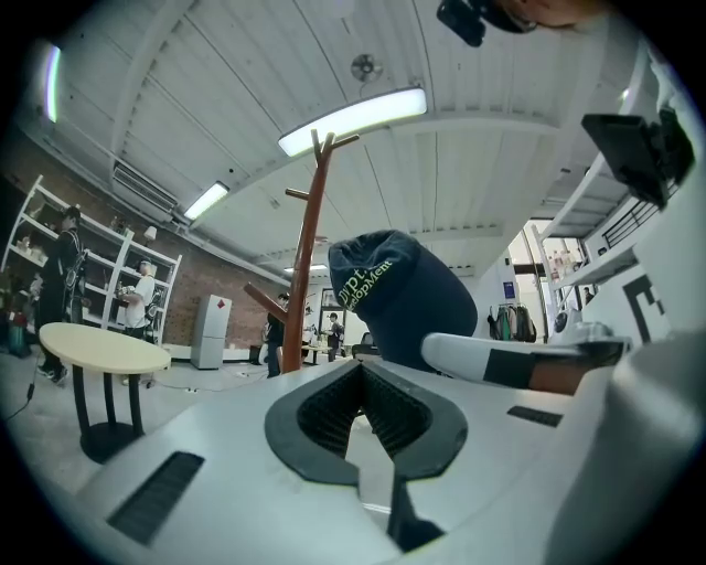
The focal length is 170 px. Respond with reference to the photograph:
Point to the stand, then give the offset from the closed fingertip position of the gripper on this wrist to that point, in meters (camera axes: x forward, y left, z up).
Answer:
[307,254], offset (0.180, 0.095, 0.102)

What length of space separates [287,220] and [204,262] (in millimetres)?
2209

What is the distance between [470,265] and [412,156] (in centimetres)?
321.8

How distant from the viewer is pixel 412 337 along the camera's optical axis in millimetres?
132

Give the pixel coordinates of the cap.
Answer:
(398,292)

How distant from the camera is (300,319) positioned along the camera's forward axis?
262 mm

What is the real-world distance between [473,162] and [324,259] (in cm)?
312.7

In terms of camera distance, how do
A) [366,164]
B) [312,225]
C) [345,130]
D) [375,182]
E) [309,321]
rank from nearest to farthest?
[312,225] → [345,130] → [366,164] → [375,182] → [309,321]

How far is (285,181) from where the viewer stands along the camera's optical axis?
5.840 feet

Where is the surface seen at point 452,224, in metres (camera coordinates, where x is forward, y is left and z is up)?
(2.299, -1.525, 0.891)

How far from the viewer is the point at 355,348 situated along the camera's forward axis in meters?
1.657

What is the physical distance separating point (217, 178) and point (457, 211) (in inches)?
129.34

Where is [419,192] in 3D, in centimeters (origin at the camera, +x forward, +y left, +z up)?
(183.1, -79.8, 110.1)

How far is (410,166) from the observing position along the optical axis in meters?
1.504

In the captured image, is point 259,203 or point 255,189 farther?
point 259,203

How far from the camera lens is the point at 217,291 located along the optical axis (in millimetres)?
3094

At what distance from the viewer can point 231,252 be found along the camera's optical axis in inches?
130.39

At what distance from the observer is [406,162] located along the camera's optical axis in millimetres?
1474
